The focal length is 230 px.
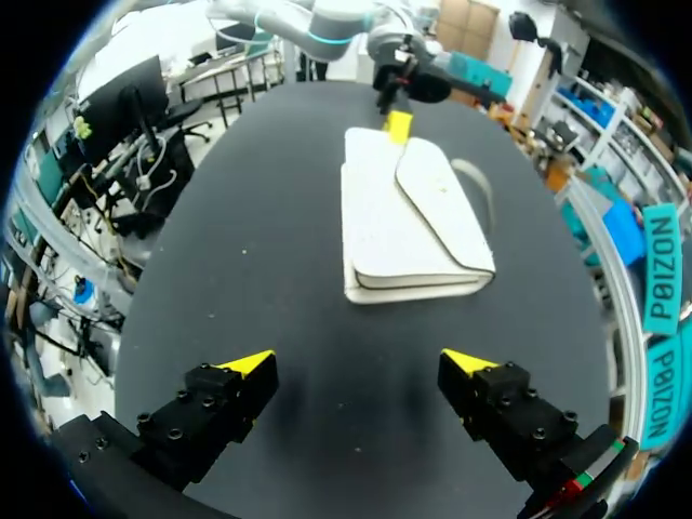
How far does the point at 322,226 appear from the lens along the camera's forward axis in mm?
239

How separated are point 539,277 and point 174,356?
1.418ft

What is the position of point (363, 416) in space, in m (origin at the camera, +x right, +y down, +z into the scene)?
(0.005, 0.116, 0.154)

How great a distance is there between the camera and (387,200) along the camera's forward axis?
7.18 inches

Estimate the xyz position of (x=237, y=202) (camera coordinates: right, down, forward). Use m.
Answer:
(-0.148, -0.082, 0.247)

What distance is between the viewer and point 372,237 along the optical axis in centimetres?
16.3

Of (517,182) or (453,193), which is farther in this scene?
(517,182)

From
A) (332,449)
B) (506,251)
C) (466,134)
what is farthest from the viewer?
(466,134)

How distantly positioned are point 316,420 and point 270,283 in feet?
0.41

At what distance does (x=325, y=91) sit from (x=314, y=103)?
0.11m

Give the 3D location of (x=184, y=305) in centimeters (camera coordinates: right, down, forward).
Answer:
(-17.2, 3.6, 17.8)

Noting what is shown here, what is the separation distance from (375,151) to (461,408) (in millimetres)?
238

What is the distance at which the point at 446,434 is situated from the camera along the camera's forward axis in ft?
0.49

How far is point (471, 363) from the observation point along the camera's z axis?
0.295ft

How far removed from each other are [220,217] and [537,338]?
402mm

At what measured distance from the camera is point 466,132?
1.387 feet

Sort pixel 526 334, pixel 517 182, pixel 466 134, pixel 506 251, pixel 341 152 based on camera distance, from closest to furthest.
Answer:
pixel 526 334 → pixel 506 251 → pixel 341 152 → pixel 517 182 → pixel 466 134

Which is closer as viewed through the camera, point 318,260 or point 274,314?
point 274,314

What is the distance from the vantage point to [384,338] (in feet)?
0.62

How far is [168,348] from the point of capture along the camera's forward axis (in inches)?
6.07

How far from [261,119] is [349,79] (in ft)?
9.54

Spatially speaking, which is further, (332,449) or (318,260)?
(318,260)

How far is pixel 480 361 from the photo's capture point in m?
0.09
